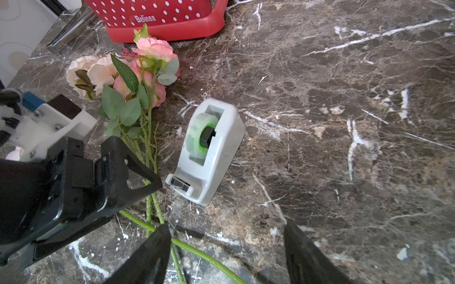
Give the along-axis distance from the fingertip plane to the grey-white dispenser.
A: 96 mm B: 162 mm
A

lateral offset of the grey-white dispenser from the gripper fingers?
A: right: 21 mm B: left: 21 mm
B

